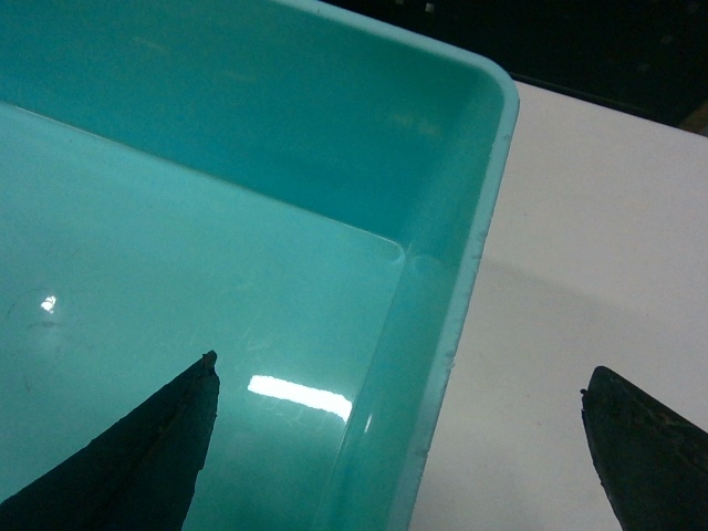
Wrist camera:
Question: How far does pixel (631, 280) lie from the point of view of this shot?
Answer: 22.4 cm.

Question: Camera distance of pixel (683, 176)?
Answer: Depth: 25.3 cm.

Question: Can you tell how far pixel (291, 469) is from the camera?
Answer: 17.4 cm.

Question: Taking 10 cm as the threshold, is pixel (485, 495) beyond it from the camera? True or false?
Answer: True.

